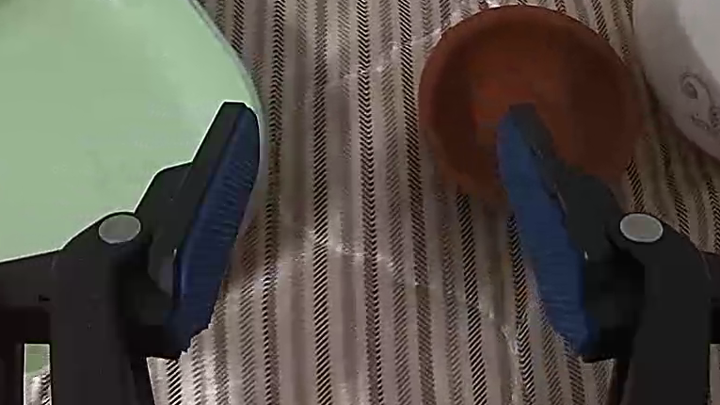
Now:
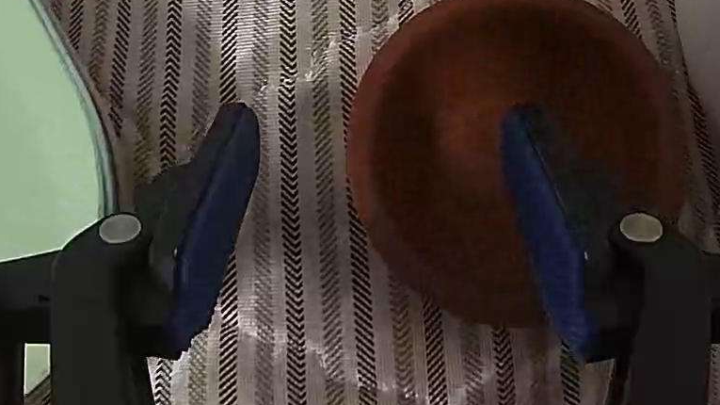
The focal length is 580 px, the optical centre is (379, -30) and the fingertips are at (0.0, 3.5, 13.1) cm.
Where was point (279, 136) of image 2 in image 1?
[358, 111]
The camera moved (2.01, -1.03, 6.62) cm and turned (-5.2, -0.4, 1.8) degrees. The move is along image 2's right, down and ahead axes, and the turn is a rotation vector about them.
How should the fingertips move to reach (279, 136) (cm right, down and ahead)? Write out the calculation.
Match in image 1: (358, 111)
Lens distortion: small
With the camera's turn undone = (358, 111) rotated by (5.2, 0.4, -1.8) degrees = (366, 57)
Disparity in x = 366 - 279 = 87 px
Pixels from centre = 366 - 379 = -13 px
Depth = (focal length * move right - pixels from centre * move ahead) / disparity = (580 * 2.01 - (-13) * 6.62) / 87 = (1165.8 - (-86.06)) / 87 = 1251.86 / 87 = 14.4 cm
Right of the camera ~ -2.6 cm
Down from the camera ~ 4.3 cm
From the fingertips = (right, down, depth) - fingertips = (-2.6, 4.3, 14.4) - (0.0, 3.5, 13.1) = (-2.6, 0.8, 1.3) cm
Between the fingers? maybe
